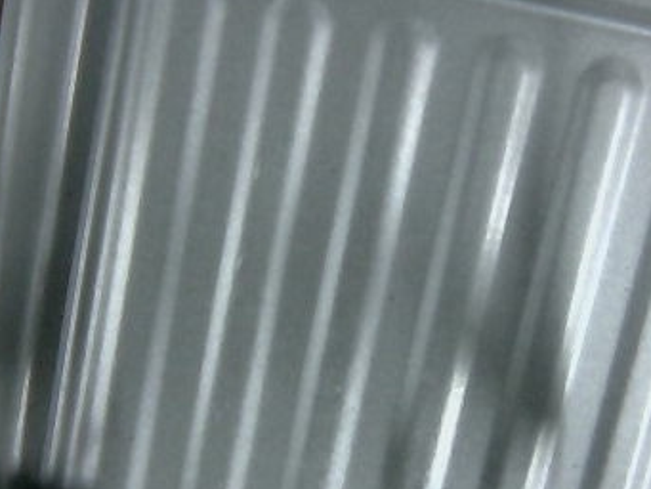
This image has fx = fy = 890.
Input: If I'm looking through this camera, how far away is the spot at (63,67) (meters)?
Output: Approximately 0.17 meters.
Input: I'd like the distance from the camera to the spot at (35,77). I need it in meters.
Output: Approximately 0.17 meters.
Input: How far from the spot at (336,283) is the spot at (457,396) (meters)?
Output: Approximately 0.03 meters.
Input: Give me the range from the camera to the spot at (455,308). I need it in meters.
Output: Approximately 0.17 meters.
